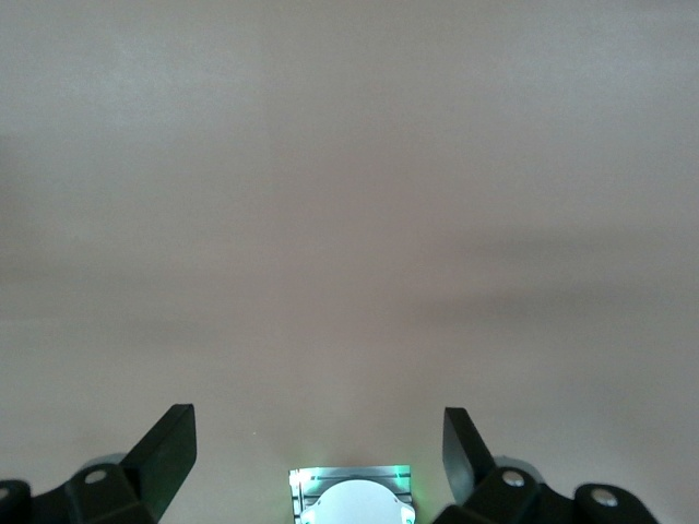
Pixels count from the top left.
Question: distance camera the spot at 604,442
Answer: roughly 65.5 cm

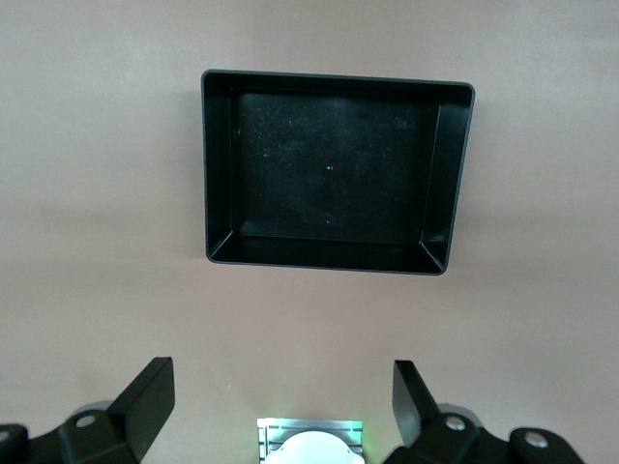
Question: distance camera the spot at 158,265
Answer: roughly 59.9 cm

